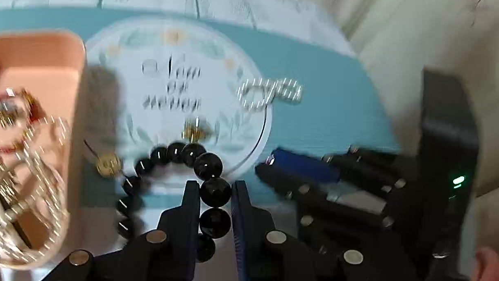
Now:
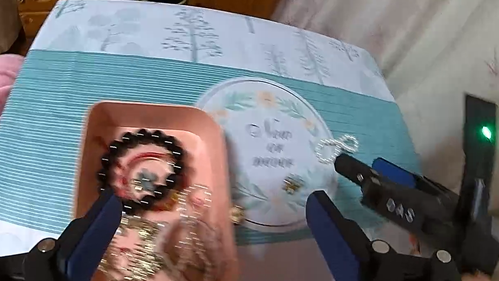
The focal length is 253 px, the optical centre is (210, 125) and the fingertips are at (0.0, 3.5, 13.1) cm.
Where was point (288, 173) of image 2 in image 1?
[191, 116]
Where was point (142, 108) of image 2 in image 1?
[16, 42]
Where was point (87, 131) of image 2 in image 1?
out of view
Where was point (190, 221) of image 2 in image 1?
[36, 162]
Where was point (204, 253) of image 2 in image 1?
[54, 206]
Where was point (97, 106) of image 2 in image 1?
out of view
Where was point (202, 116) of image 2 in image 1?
[71, 43]
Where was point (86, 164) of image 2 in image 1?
out of view
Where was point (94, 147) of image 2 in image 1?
out of view
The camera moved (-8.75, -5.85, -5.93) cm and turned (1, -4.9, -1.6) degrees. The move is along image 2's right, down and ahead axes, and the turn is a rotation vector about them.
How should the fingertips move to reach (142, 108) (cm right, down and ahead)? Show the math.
In image 1: (16, 42)
Lens distortion: too large to triangulate
Estimated depth ≈ 23.4 cm
Right of the camera ≈ -6.5 cm
Down from the camera ≈ -1.6 cm
From the fingertips = (right, down, depth) - fingertips = (-6.5, -1.6, 23.4) - (0.0, 3.5, 13.1) = (-6.5, -5.1, 10.3) cm
Between the fingers? no
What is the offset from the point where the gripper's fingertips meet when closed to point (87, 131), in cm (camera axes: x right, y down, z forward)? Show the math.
In image 1: out of view, so can't triangulate
Estimated depth ≈ 20.4 cm
Right of the camera ≈ -10.9 cm
Down from the camera ≈ 0.5 cm
From the fingertips = (right, down, depth) - fingertips = (-10.9, 0.5, 20.4) - (0.0, 3.5, 13.1) = (-10.9, -3.0, 7.3) cm
Between the fingers? no
